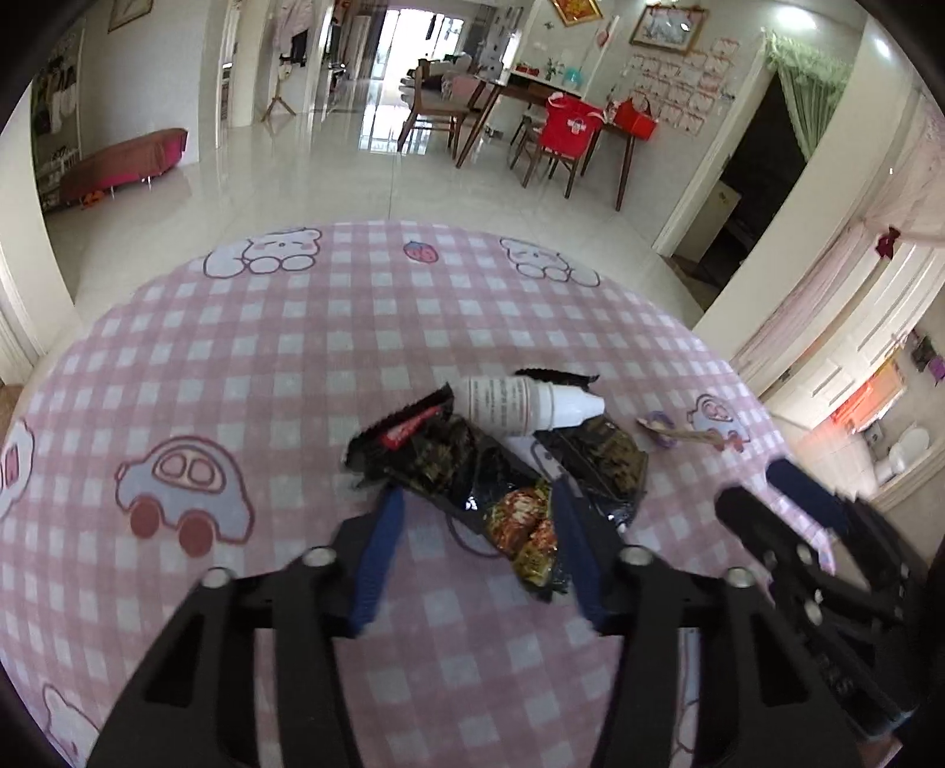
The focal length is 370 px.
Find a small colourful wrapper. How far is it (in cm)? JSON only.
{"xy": [523, 526], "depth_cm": 12.0}
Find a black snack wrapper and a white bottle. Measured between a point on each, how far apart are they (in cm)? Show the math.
Black snack wrapper: at (437, 461), depth ~ 12.2 cm
White bottle: at (532, 405), depth ~ 13.6 cm
Difference in the image plane ~ 3.9 cm
Depth difference = 13.6 - 12.2 = 1.4 cm
Straight-line distance = sqrt(difference in the image plane**2 + depth difference**2) = sqrt(3.9**2 + 1.4**2) = 4.1 cm
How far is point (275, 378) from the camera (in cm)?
13.9
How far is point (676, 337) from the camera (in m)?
0.245
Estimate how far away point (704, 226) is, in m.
2.153
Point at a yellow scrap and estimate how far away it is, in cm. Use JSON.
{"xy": [686, 434], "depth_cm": 18.3}
